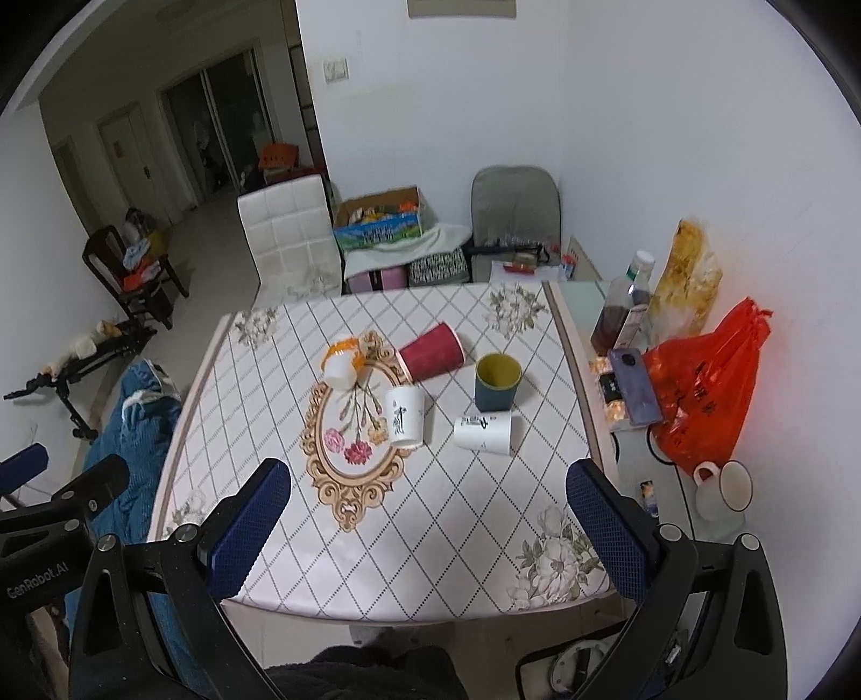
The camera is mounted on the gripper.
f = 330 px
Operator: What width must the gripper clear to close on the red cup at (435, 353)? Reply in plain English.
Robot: Looks like 3.3 inches.
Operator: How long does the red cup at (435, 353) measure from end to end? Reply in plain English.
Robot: 4.7 inches end to end.
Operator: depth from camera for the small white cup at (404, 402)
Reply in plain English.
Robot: The small white cup at (404, 402) sits about 22.8 inches away.
